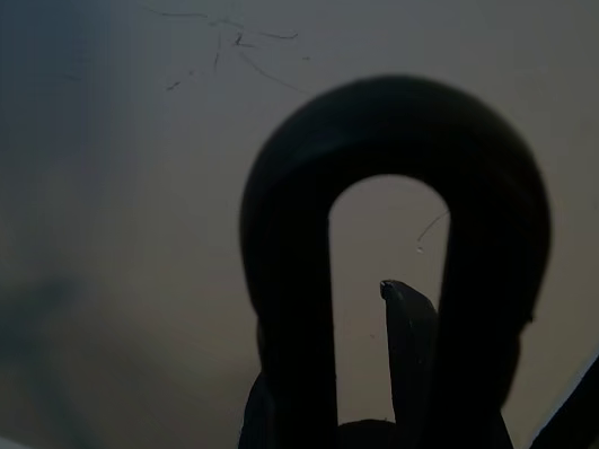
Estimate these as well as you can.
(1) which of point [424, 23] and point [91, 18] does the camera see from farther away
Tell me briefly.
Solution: Of point [424, 23] and point [91, 18], the more distant from the viewpoint is point [91, 18].
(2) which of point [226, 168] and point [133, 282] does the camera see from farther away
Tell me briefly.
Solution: Of point [226, 168] and point [133, 282], the more distant from the viewpoint is point [133, 282].
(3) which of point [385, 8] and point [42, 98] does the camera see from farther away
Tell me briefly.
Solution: Of point [385, 8] and point [42, 98], the more distant from the viewpoint is point [42, 98].
